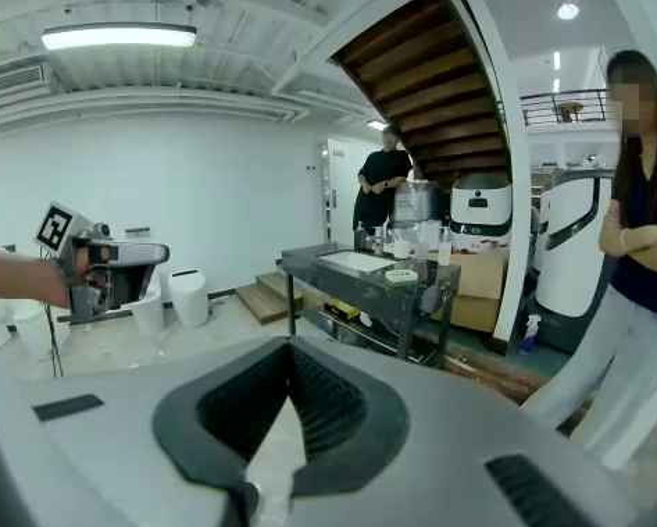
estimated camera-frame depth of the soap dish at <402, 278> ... 34.6 in
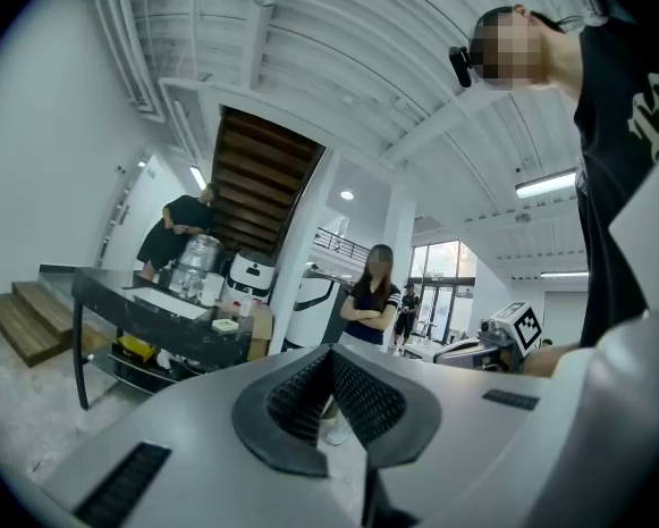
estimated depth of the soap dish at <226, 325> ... 29.8 in
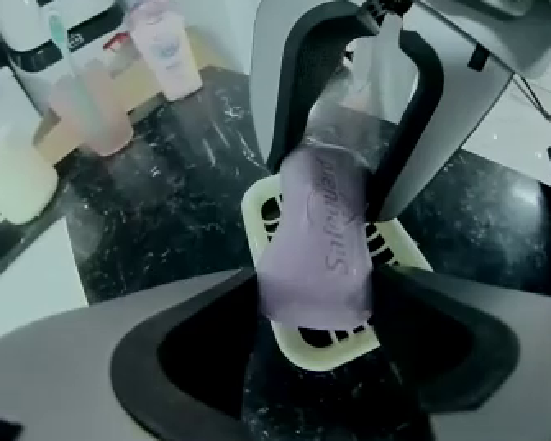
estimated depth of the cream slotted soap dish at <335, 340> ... 5.1 in
